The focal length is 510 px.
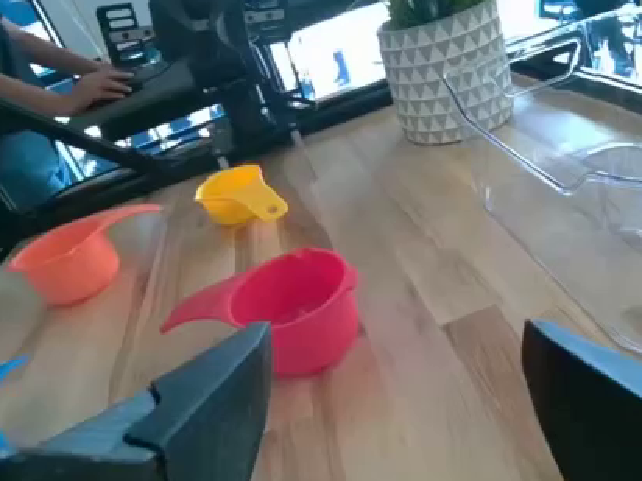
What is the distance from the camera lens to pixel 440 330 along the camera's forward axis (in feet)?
1.004

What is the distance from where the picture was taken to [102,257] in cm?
50.4

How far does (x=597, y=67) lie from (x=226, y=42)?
0.409 meters

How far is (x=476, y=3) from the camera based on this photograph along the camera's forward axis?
1.595 ft

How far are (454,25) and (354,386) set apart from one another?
0.362 meters

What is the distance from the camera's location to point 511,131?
0.517 m

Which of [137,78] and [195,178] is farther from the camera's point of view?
[137,78]

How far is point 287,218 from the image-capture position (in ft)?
1.679

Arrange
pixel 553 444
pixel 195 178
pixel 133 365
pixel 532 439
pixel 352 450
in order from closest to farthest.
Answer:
pixel 553 444, pixel 532 439, pixel 352 450, pixel 133 365, pixel 195 178

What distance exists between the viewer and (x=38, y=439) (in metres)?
0.344

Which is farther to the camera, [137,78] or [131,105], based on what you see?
[137,78]

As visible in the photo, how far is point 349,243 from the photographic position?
0.431m

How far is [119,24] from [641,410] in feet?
1.977

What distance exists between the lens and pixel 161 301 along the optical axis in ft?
1.481

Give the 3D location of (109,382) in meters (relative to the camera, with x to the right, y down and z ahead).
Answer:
(-0.153, 0.104, 0.374)

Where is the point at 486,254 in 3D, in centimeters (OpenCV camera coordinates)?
(12.0, 1.0, 35.4)

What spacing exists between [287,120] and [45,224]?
36.7cm

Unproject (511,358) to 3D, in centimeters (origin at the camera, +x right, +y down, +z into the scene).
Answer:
(10.5, 6.5, 26.8)

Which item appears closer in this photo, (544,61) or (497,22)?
(497,22)

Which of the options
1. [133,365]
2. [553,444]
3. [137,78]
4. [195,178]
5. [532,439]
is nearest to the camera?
[553,444]

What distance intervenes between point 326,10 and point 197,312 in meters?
0.884

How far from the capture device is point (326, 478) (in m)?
0.246

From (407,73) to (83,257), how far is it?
0.364 m
